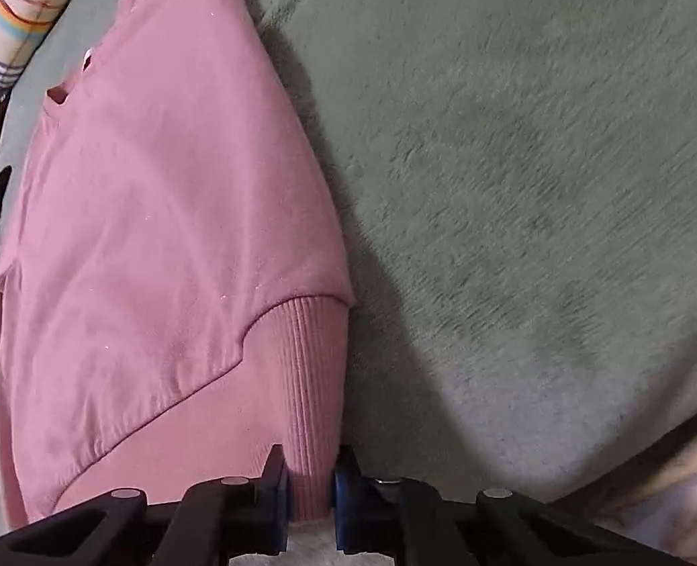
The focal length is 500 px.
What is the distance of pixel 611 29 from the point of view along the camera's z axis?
0.125 metres

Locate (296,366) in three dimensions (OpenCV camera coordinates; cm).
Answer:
(-1.4, 2.2, 13.1)

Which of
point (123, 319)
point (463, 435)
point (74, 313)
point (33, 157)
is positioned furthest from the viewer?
point (33, 157)

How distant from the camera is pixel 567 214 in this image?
125 millimetres

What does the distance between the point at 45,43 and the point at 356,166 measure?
1.368 meters

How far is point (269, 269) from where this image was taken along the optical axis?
156 millimetres

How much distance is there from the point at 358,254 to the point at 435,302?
37 millimetres

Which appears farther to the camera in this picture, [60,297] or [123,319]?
[60,297]

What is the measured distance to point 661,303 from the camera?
104 millimetres

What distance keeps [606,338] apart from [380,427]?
7.2cm

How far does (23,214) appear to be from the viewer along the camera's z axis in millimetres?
534

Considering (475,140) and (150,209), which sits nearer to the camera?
(475,140)

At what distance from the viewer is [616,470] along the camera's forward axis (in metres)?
0.107

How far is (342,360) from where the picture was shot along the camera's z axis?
13.8 cm

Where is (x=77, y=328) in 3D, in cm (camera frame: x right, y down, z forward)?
(-17.8, 2.7, 29.8)

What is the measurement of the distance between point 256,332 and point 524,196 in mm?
87

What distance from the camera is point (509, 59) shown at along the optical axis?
0.148 m

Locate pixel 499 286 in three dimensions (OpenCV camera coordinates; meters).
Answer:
(0.041, 0.000, 0.134)

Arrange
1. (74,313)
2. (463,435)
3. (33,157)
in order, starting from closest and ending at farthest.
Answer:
(463,435) → (74,313) → (33,157)

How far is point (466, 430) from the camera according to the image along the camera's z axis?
0.130 meters

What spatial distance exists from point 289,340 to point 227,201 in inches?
3.77

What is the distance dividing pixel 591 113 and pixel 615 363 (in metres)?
0.069
